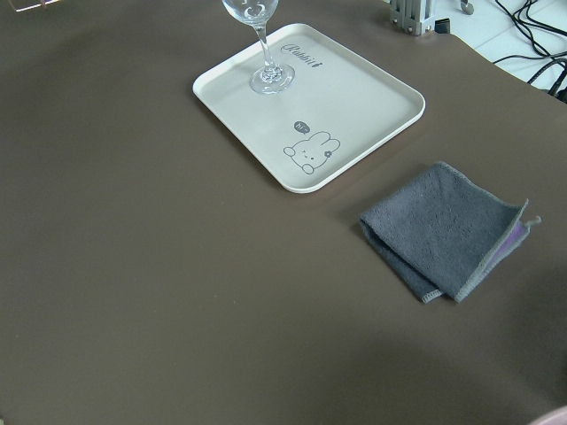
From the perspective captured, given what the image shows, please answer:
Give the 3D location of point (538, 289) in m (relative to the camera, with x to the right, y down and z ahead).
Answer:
(0.234, 0.072, 0.378)

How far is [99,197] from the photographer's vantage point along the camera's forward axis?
21.96 inches

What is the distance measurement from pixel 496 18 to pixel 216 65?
541mm

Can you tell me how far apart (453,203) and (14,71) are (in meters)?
0.85

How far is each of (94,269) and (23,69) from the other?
550 mm

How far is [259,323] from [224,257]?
0.09 m

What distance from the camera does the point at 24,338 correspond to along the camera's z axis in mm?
455

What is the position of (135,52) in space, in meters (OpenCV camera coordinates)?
(-0.276, -0.293, 0.756)

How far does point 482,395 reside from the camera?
0.34m

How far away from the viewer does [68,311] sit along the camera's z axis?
1.521 feet

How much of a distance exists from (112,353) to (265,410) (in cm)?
17.3

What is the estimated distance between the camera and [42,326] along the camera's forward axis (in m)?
0.46

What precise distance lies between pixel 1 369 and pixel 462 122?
60.0cm

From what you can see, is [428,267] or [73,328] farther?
[73,328]

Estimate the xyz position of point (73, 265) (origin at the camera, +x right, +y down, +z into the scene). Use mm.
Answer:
(-258, 66, 500)

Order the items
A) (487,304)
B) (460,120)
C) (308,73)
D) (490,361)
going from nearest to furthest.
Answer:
(490,361) < (487,304) < (460,120) < (308,73)

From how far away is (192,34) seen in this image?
2.473ft

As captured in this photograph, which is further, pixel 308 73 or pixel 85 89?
pixel 85 89

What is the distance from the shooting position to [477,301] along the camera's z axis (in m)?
0.38

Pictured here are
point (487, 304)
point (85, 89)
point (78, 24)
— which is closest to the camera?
point (487, 304)

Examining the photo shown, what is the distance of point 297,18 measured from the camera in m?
0.71

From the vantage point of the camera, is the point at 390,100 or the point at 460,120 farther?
the point at 390,100

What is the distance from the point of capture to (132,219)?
52.4 cm
